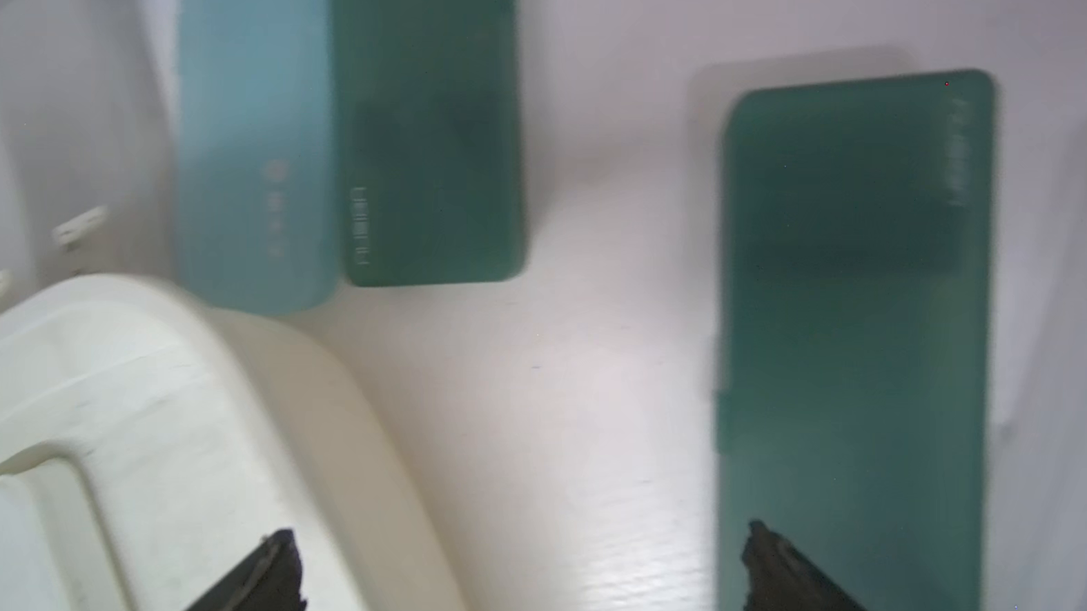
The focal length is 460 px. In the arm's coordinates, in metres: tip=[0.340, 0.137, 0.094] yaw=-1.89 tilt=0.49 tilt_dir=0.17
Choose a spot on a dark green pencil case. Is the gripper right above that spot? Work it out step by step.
Dark green pencil case: at (853, 347)
Going straight down, the gripper lands at: (568, 425)
Error right in the image ≈ 0.087 m
Error up in the image ≈ 0.035 m
Image right, in the arm's axes = (cos(yaw), sin(yaw)) = (cos(-1.89), sin(-1.89)) = (-0.314, -0.949)
Image up, in the arm's axes = (-sin(yaw), cos(yaw)) = (0.949, -0.314)
Move = error right × image right + error up × image up = 0.087 × (-0.314, -0.949) + 0.035 × (0.949, -0.314) = (0.006, -0.094) m
Goal = tip + move = (0.340, 0.137) + (0.006, -0.094) = (0.346, 0.043) m
Distance to move = √(0.006² + (-0.094)²) = 0.094 m
Lined up (within 0.02 m)? 0.094 ≥ 0.02, so no
